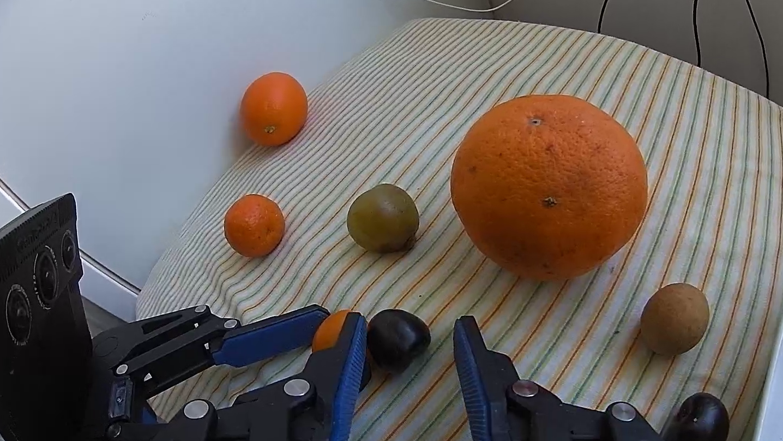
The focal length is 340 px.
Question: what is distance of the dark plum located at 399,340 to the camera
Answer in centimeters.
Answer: 11.6cm from the camera.

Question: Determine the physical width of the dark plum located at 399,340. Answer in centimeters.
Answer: 2.4cm wide.

